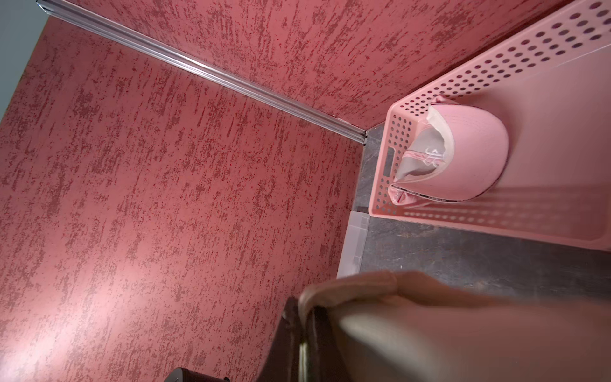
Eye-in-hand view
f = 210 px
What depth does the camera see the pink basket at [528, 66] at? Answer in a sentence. Its depth is about 31.6cm.
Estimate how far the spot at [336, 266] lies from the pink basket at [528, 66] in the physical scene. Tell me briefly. Approximately 65.6cm.
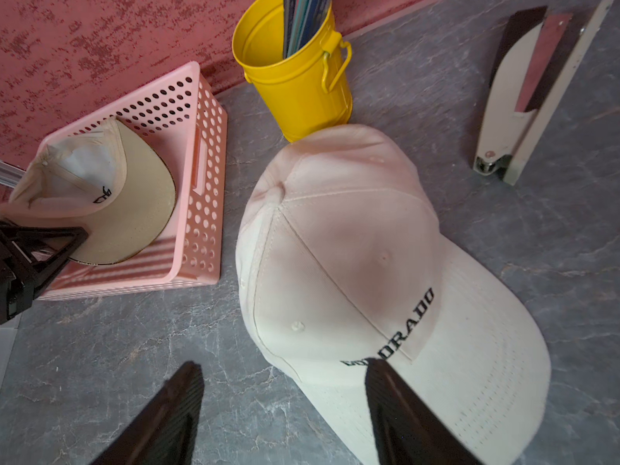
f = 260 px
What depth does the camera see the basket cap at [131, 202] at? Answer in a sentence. Its depth is about 34.1cm.
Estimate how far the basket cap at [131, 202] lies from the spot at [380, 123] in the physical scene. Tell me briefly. Approximately 34.0cm.
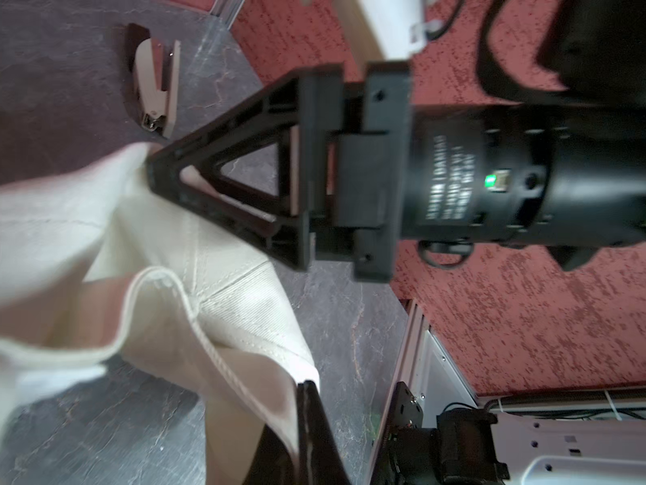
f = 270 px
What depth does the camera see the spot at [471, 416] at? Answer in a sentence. Its depth is about 34.9cm.
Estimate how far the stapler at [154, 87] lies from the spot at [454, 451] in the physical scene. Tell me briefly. Approximately 53.4cm.
